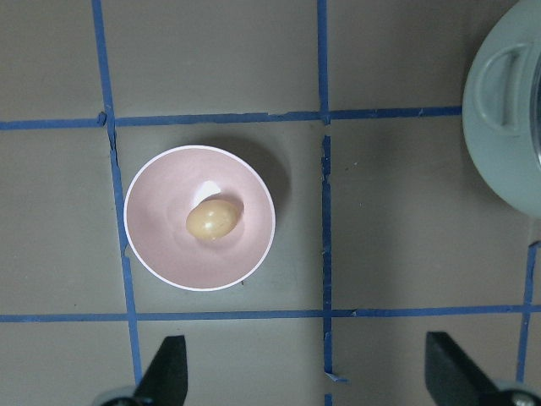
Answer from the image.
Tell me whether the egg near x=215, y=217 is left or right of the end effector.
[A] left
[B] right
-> [A] left
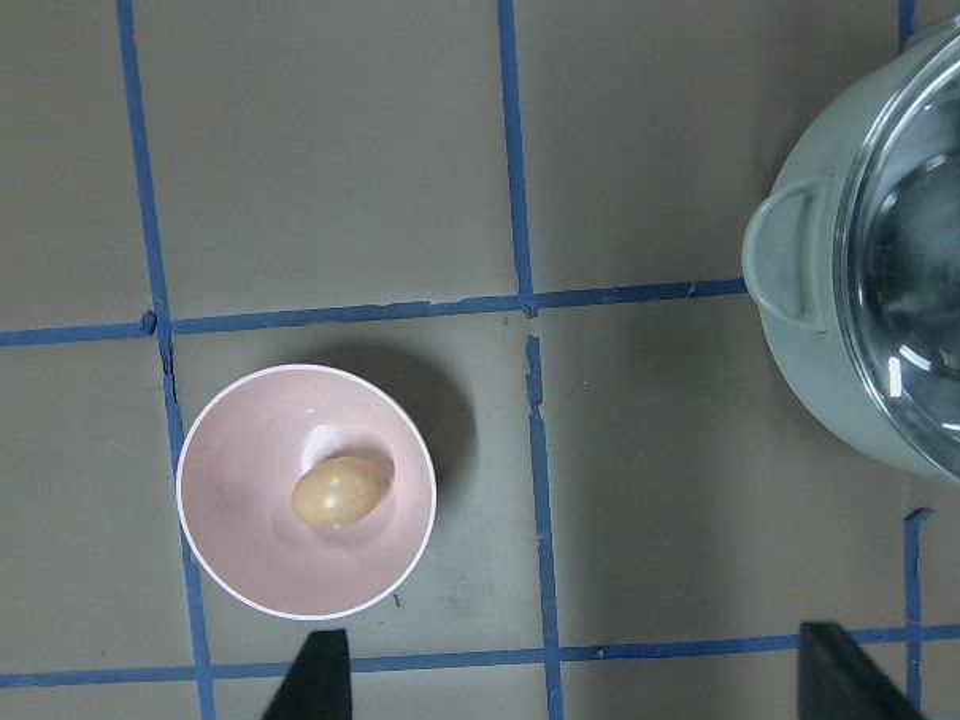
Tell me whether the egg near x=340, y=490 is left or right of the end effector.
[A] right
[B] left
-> [B] left
